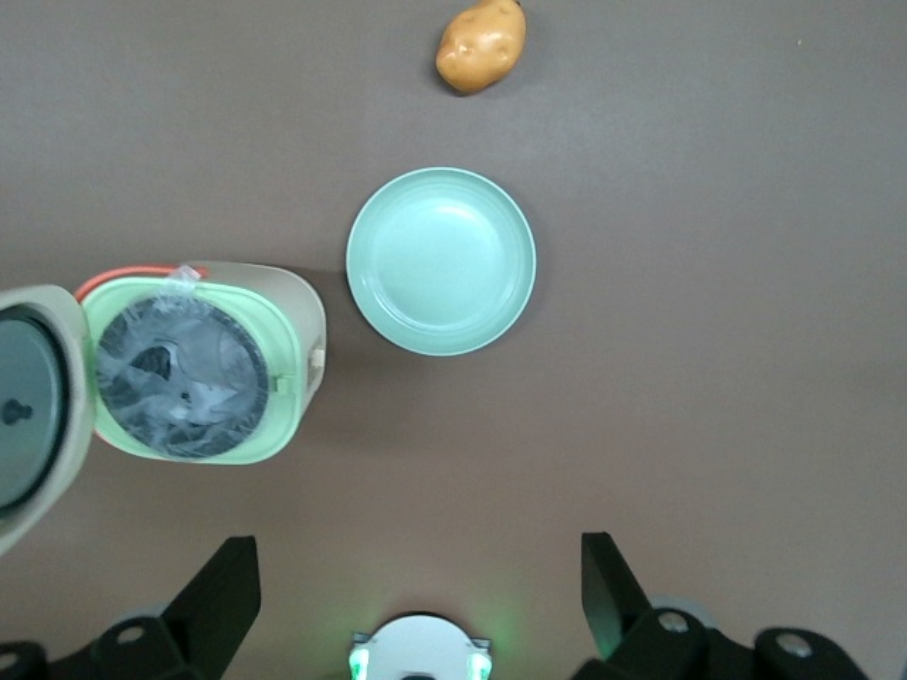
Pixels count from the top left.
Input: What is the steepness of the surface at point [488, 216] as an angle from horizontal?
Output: 16 deg
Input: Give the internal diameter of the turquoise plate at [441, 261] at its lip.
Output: 18 centimetres
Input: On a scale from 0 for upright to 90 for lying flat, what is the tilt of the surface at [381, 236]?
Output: 72 deg
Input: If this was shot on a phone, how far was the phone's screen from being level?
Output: 16 deg
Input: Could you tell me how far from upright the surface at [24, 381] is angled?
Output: 0 deg
